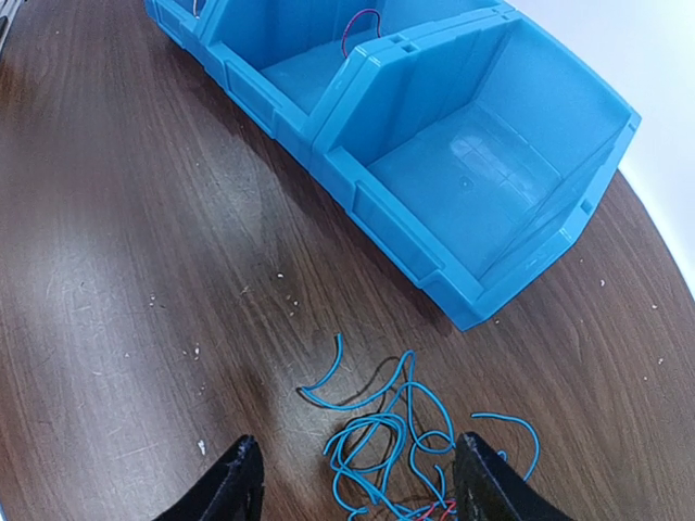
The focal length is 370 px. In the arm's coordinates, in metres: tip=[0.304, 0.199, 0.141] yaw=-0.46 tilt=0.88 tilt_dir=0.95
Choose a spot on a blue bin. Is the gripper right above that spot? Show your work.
Blue bin: pixel (462, 135)
Spot straight below the gripper: (317, 439)
Gap right in the picture ≈ 0.127 m
Gap up in the picture ≈ 0.256 m
Picture right, in the arm's axes = (cos(yaw), sin(yaw)) = (cos(-0.46), sin(-0.46)) = (0.896, -0.444)
Picture up, in the arm's axes = (-sin(yaw), cos(yaw)) = (0.444, 0.896)
Move = gap right × picture right + gap up × picture up = 0.127 × (0.896, -0.444) + 0.256 × (0.444, 0.896) = (0.227, 0.173) m
Goal = tip + move = (0.304, 0.199) + (0.227, 0.173) = (0.531, 0.372) m
Distance to move = √(0.227² + 0.173²) = 0.285 m
Lined up (within 0.02 m)? 0.285 ≥ 0.02, so no
